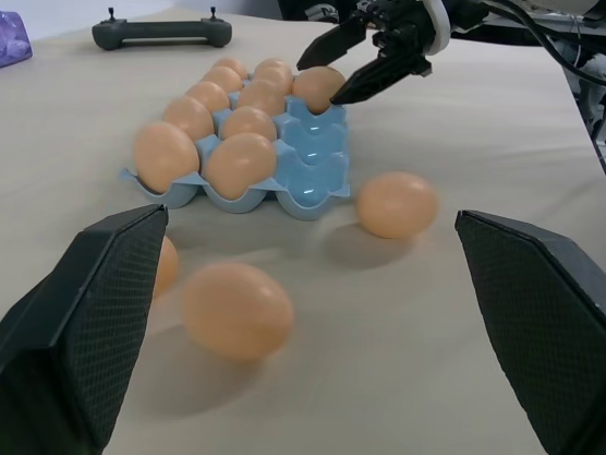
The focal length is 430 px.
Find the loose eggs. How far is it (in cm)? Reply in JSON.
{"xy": [238, 309], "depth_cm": 16.4}
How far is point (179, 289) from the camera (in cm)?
21.0
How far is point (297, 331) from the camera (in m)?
0.188
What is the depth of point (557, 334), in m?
0.066
